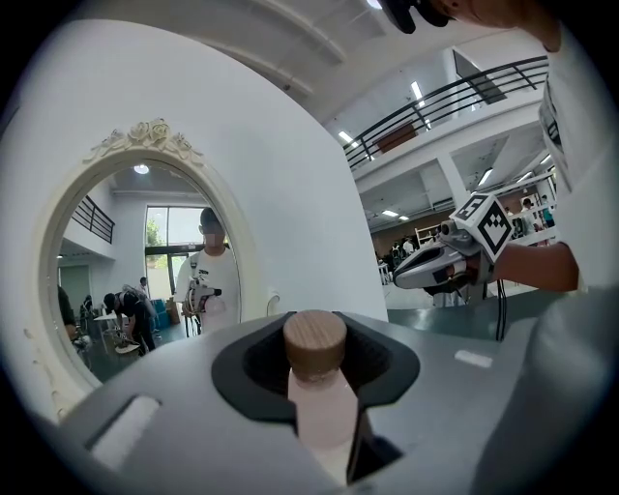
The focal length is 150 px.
Using depth, how far is point (337, 114) from point (280, 194)?
A. 2.556 m B. 4.557 m
B.
Report the depth value at point (186, 160).
A. 0.496 m B. 0.247 m
B.
Under 0.9 m from the camera, point (287, 249)?
A. Yes B. No
A.
Between point (429, 203) and point (186, 160), how far is it?
A. 20.651 m B. 38.711 m C. 11.017 m D. 5.877 m
D.
